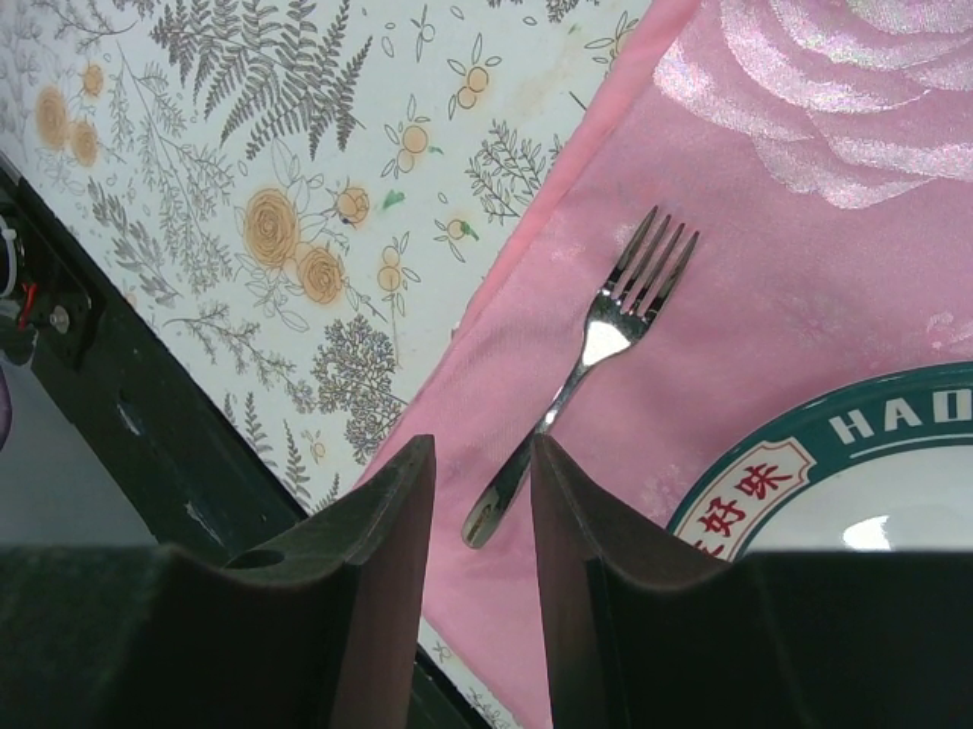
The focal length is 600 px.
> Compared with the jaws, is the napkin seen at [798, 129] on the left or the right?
right
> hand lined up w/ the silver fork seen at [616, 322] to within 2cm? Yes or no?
no
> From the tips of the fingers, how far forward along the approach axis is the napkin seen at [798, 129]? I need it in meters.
0.09
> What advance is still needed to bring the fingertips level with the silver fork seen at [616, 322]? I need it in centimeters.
7
